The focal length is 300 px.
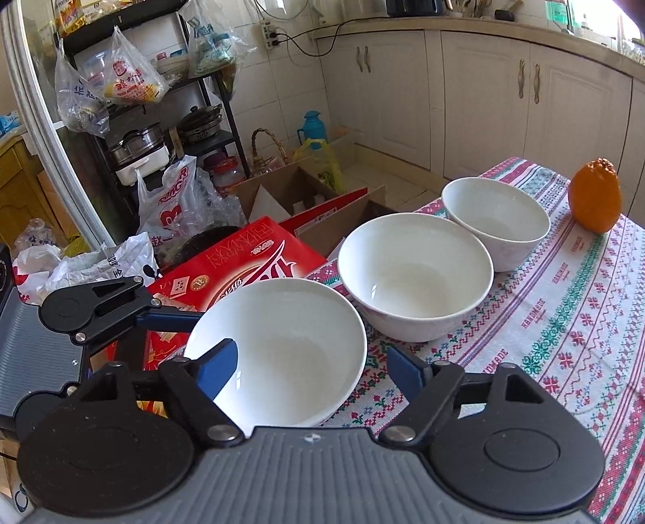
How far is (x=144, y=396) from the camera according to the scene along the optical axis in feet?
0.270

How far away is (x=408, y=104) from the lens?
1127mm

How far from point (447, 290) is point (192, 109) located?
1.383 metres

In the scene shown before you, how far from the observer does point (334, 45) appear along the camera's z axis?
4.018 ft

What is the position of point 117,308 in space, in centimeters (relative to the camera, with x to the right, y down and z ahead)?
(-12.7, 2.0, 16.7)

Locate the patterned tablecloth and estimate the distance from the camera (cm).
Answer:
(563,322), 18.5 cm

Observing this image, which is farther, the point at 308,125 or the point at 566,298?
the point at 308,125

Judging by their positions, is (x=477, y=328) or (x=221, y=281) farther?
(x=221, y=281)

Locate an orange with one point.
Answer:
(596,200)

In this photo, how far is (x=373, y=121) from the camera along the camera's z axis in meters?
1.378

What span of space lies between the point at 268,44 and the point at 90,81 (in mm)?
890

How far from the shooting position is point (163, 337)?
1.407 feet

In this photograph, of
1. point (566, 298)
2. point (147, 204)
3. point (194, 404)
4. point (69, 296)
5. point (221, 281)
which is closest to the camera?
point (194, 404)

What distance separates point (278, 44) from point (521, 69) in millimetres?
1169

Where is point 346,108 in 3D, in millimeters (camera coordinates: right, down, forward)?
(191, -937, 1481)

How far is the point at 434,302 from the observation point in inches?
8.74

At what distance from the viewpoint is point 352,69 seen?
1251 millimetres

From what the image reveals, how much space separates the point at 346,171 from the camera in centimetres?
157.0

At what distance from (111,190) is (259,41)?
3.357ft
